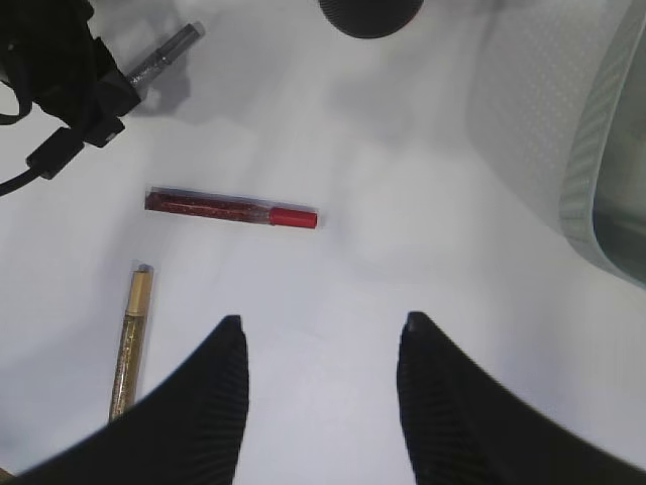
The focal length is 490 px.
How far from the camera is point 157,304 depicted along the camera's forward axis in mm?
376

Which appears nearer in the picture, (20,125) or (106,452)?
(106,452)

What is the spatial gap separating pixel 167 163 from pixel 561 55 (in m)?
0.289

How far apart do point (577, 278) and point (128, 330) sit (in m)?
0.317

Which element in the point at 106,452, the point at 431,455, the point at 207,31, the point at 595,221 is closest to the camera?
the point at 106,452

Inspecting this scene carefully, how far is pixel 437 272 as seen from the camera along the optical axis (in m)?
0.344

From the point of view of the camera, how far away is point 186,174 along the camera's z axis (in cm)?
37.4

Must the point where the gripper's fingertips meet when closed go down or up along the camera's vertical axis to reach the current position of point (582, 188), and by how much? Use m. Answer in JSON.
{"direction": "up", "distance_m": 0.044}

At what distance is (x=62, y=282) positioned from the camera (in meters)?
0.388

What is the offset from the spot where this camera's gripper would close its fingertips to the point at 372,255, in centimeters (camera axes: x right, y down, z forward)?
(3.5, -0.4, 23.0)

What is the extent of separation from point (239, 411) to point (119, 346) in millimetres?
309

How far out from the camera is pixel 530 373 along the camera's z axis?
1.095 ft

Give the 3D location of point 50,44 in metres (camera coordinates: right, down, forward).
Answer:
(-0.138, -0.090, 0.251)

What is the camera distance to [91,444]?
0.226 feet

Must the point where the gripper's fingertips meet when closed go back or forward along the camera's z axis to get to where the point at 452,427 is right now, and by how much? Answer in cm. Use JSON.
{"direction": "back", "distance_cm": 4.2}

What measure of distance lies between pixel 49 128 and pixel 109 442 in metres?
0.387

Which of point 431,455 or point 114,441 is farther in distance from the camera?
point 431,455

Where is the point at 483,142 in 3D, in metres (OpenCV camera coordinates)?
(0.108, -0.056, 0.341)

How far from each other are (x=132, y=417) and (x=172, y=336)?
315 mm

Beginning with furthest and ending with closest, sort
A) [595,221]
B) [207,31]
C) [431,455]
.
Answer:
1. [207,31]
2. [595,221]
3. [431,455]

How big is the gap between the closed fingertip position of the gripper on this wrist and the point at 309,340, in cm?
24.3

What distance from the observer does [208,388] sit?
0.278 feet

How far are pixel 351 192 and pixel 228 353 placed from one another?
0.264 metres

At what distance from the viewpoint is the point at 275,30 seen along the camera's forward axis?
36.5cm

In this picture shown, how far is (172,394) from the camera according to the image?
0.083m

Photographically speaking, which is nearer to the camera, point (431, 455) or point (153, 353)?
point (431, 455)

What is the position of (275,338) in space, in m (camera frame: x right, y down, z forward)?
(-0.037, 0.083, 0.361)
